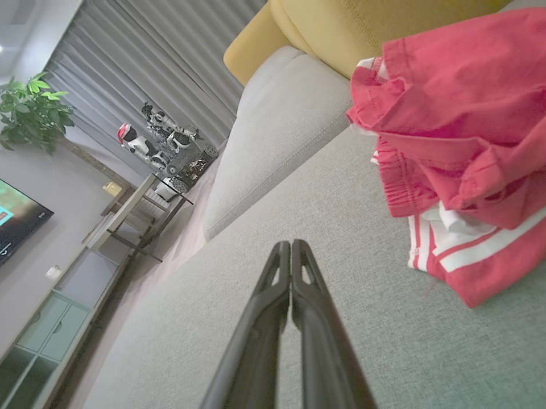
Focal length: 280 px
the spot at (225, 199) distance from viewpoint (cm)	75.3
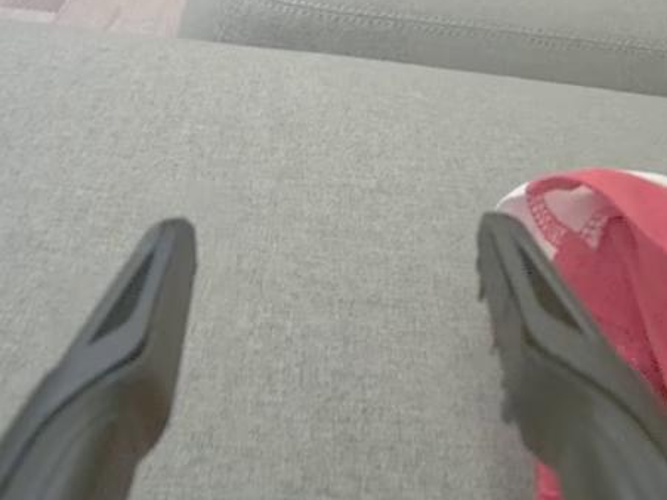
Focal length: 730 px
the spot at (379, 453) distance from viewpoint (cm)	20.2
